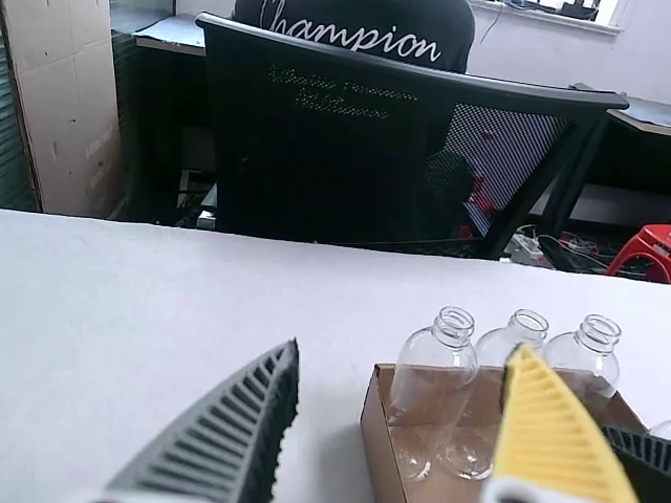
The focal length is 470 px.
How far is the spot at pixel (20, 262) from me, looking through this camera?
15.5 in.
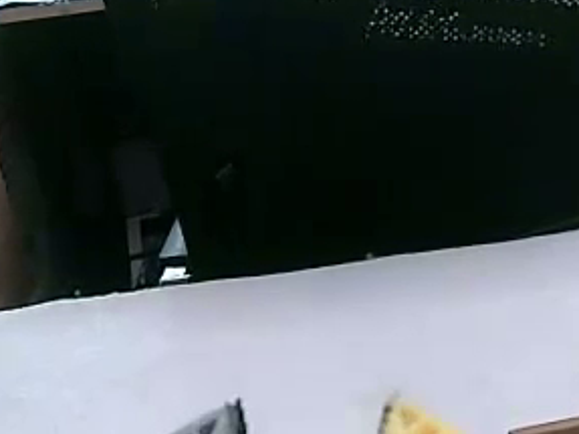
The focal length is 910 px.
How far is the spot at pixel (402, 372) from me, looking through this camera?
15.4 in.
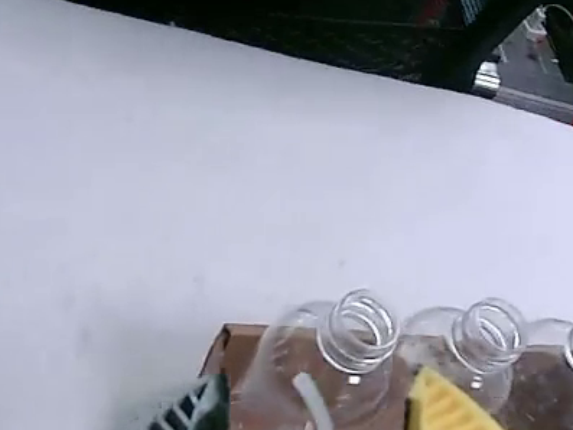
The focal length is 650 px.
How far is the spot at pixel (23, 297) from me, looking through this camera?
10.3 in.
